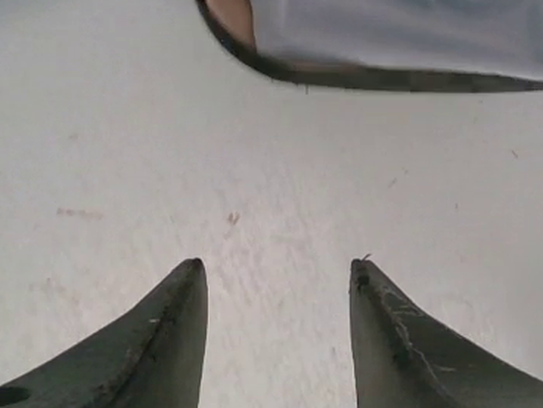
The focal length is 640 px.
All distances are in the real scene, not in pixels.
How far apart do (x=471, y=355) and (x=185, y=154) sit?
6.15 inches

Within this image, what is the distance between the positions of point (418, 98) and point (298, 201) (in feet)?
0.221

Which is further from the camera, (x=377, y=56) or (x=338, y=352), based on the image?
(x=338, y=352)

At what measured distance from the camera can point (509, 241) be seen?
1.043ft

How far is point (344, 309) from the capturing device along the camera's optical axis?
28.4 centimetres

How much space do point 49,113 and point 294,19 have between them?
0.273 ft

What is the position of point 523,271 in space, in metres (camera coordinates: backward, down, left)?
(-0.330, 0.035, -0.132)

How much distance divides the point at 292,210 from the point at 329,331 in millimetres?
65

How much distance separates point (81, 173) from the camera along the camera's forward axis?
214 mm

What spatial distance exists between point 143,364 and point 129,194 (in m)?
0.144

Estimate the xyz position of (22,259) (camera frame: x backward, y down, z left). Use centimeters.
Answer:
(-21.5, 1.9, 8.4)

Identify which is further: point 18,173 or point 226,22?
point 18,173

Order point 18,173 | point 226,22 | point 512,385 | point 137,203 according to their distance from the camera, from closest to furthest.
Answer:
point 512,385, point 226,22, point 18,173, point 137,203

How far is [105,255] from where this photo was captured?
0.228 metres

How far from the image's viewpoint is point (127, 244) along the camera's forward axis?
23.0 centimetres

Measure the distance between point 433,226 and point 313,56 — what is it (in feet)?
0.426

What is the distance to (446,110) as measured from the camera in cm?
27.3

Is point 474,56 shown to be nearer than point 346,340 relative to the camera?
Yes

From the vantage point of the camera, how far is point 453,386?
0.247 feet

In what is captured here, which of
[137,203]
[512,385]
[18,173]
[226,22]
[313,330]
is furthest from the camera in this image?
[313,330]

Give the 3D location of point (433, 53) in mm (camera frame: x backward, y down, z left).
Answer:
(-211, -50, -54)

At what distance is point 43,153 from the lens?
8.14 inches

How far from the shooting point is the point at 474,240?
1.005 ft
